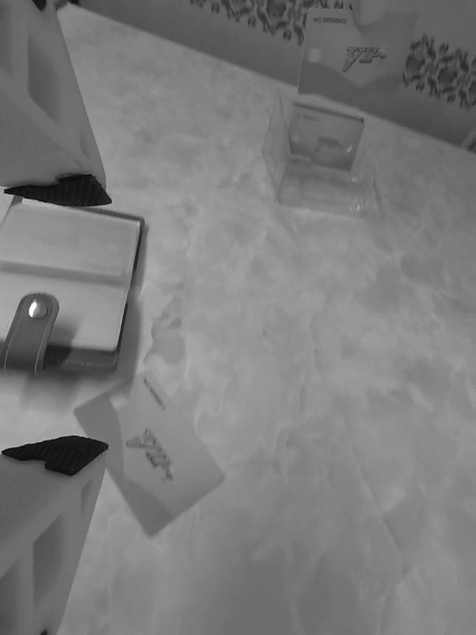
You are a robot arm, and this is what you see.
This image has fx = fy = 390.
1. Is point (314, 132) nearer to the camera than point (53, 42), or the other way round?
point (53, 42)
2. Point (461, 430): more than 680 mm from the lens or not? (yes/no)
no
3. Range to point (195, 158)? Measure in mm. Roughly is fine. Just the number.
420
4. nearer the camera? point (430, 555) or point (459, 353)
point (430, 555)
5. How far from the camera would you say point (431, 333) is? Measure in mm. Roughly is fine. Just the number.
358
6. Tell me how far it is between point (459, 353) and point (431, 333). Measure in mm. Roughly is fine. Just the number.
31
